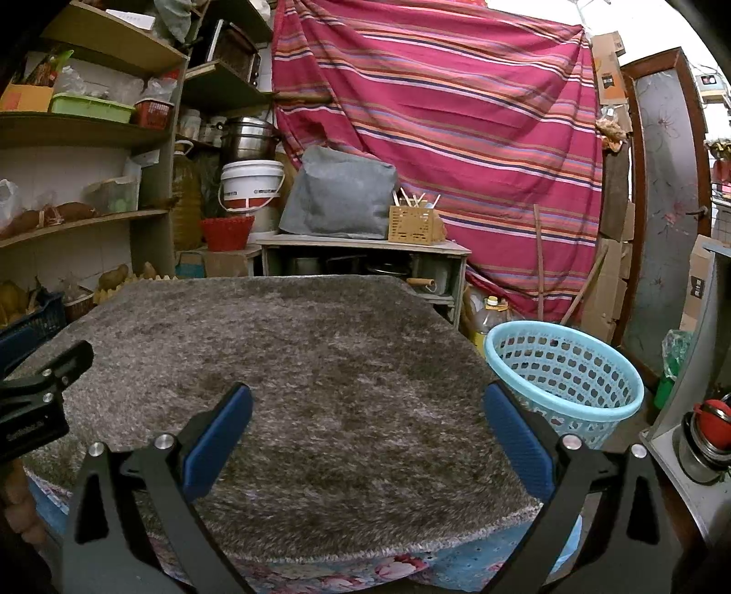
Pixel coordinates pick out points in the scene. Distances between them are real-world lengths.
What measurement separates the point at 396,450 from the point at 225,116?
165.5 centimetres

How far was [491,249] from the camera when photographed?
1.305m

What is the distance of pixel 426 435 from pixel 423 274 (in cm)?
91.6

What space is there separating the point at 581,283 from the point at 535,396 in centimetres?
158.1

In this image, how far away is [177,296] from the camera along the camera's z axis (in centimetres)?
49.7

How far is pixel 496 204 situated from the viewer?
4.054 feet

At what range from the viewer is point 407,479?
0.534 feet

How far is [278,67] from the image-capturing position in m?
1.067

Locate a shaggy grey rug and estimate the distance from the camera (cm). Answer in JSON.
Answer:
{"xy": [283, 365], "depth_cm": 29.8}

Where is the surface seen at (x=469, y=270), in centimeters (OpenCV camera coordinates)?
(52.1, -14.8, 135.4)

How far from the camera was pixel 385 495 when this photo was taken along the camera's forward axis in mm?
152

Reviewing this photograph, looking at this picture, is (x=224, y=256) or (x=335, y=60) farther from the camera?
(x=335, y=60)

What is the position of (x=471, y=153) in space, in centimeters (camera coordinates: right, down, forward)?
(50.8, -71.2, 117.1)

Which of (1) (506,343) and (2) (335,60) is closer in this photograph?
(1) (506,343)

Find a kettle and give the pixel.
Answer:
(705, 434)

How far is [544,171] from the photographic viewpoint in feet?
3.785

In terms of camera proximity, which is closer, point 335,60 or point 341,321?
point 341,321

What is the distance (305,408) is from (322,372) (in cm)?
6.2

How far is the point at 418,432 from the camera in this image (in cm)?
20.9

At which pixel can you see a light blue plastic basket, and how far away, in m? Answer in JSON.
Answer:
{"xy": [564, 369], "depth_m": 0.394}
